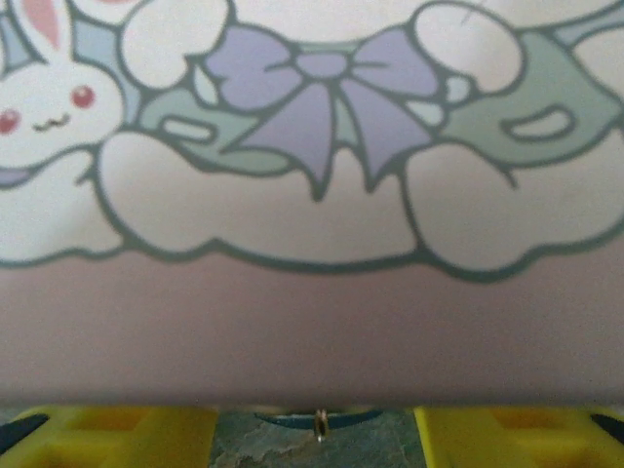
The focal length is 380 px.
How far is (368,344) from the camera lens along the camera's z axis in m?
0.049

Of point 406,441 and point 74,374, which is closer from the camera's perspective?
point 74,374

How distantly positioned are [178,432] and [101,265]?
1.40 inches

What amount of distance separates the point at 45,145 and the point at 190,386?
0.040 meters

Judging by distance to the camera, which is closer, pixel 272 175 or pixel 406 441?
pixel 272 175

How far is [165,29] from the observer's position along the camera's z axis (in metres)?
0.053

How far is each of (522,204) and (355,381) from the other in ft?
0.103

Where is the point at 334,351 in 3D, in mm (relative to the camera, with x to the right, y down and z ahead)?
(2, 16, 50)

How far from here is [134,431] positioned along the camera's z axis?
0.060 m

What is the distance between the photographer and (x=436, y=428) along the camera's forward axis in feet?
0.248

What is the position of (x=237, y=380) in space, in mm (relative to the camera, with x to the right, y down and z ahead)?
(-10, 20, 50)

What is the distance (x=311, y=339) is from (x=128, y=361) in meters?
0.025

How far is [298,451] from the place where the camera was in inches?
3.59

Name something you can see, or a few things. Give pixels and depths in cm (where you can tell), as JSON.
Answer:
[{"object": "tin", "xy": [312, 332], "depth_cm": 5.0}, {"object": "padlock", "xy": [316, 420]}]

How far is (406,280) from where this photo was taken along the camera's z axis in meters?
0.050

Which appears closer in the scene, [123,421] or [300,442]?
[123,421]

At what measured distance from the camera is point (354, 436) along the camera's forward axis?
91mm

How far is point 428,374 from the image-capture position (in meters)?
0.049
